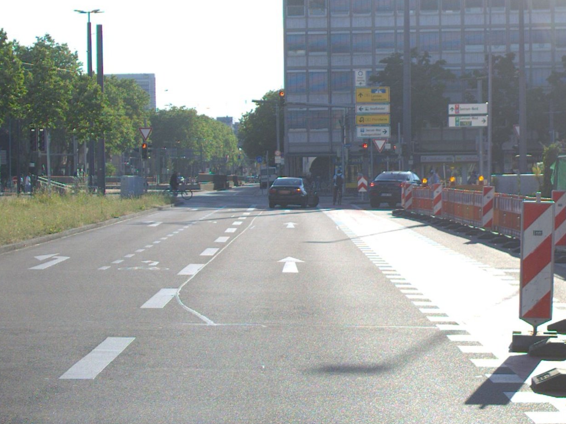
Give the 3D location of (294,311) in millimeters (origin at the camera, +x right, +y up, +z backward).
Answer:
(129, -1110, -17777)

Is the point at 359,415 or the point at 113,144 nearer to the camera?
the point at 359,415

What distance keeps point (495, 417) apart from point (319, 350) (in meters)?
3.96

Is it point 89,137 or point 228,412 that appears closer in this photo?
point 228,412

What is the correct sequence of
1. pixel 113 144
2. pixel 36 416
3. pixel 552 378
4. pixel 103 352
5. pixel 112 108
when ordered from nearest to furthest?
pixel 36 416 < pixel 552 378 < pixel 103 352 < pixel 112 108 < pixel 113 144

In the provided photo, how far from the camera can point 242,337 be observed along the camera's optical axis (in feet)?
49.0

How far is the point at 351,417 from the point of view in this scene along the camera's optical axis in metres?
10.1

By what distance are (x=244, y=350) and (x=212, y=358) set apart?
2.34ft

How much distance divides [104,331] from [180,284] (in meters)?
6.28

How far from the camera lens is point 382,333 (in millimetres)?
15539

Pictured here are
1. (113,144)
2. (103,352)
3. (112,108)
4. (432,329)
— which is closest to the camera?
(103,352)

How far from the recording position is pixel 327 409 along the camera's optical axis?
33.9ft

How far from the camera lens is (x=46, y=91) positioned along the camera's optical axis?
54396 millimetres

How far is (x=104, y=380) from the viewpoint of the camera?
1162 cm

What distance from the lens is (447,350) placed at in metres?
14.0

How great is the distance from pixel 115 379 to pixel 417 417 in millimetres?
2644

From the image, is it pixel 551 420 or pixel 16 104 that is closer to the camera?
pixel 551 420

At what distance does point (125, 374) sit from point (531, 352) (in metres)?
3.70

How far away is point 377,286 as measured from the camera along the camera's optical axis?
21.8 metres

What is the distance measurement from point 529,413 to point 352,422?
1272 millimetres

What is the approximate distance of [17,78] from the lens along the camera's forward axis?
146 feet

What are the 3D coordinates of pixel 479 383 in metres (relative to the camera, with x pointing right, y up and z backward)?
(1.46, -1.27, -11.76)

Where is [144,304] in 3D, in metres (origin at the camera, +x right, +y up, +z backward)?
(-1.60, -1.06, -18.25)
